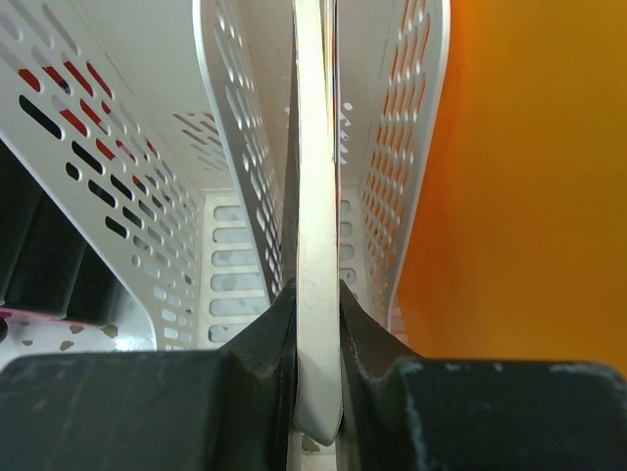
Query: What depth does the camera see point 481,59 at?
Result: 12.4 centimeters, roughly.
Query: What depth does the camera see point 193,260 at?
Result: 34.2 centimeters, roughly.
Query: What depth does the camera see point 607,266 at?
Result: 8.6 centimeters, roughly.
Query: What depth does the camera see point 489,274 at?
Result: 14.5 centimeters, roughly.
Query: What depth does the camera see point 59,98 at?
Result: 17.0 centimeters, roughly.
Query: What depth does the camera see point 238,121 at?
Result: 16.7 centimeters, roughly.
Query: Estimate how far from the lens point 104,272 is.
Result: About 32.5 centimeters from the camera.
